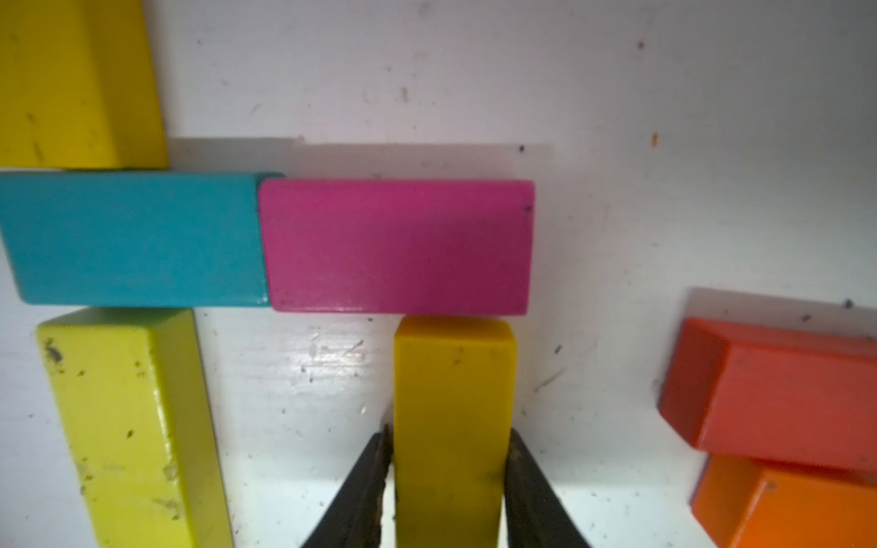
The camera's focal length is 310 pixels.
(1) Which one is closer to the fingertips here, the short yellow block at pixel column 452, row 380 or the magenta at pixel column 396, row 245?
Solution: The short yellow block.
